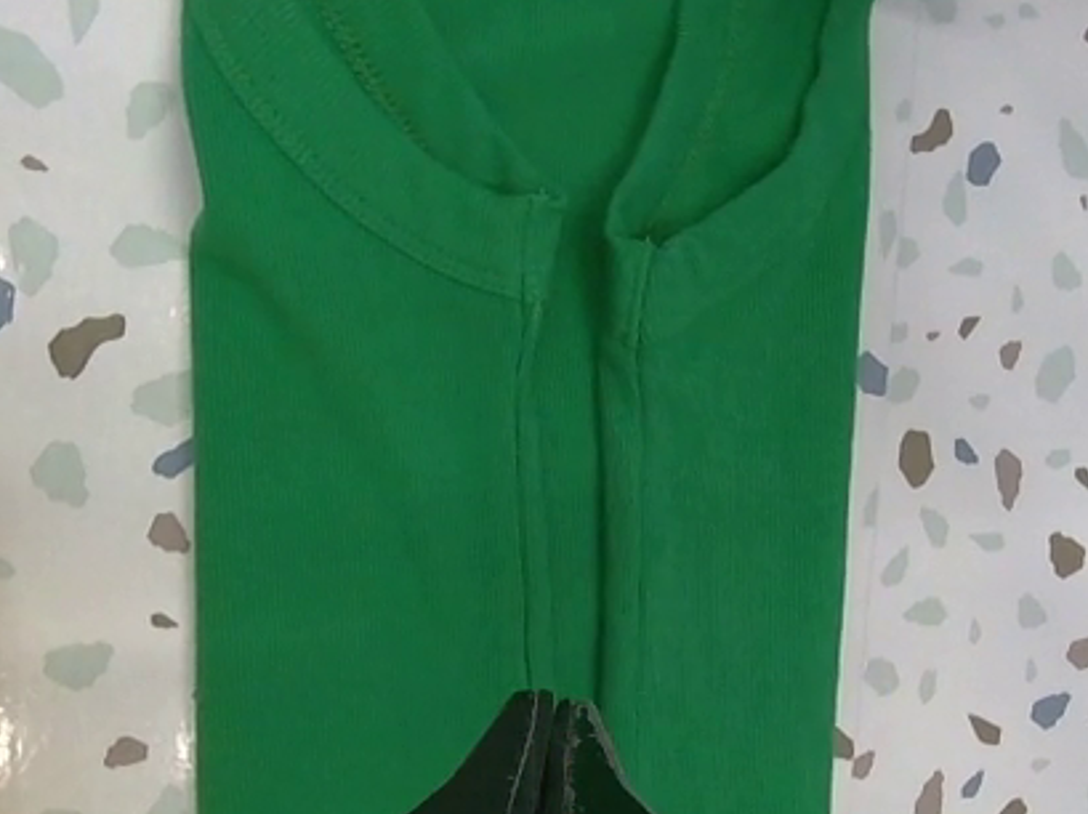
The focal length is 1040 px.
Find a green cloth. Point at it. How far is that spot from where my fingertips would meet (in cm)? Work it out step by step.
Where the fingertips would meet: at (553, 714), depth: about 14.8 cm
Green cloth: at (530, 235), depth: about 27.3 cm
Forward = object depth - fingertip depth = 27.3 - 14.8 = 12.5 cm
Right of the fingertips: about -1.3 cm
Down from the fingertips: about -10.6 cm
Straight-line distance = sqrt(forward^2 + right^2 + down^2) = sqrt(12.5^2 + (-1.3)^2 + (-10.6)^2) = 16.4 cm
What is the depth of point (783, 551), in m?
0.319
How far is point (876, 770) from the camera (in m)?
0.349
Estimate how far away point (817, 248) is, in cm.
31.2
